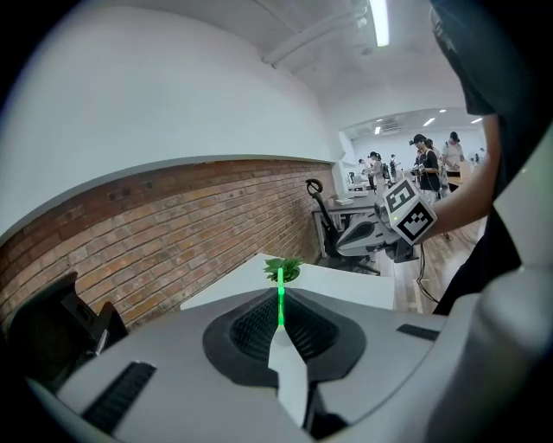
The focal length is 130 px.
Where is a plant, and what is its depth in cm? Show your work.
Position in the image: (290, 265)
Endpoints: (263, 270), (299, 270)
Span in the image = 299 - 263 = 36 px
Real span ≈ 13.0 cm
Depth = focal length · real span / span in the image = 130 · 13.0 / 36 = 46.9 cm
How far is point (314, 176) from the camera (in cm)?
185.6
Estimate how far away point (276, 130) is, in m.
1.011
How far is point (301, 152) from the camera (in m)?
1.335
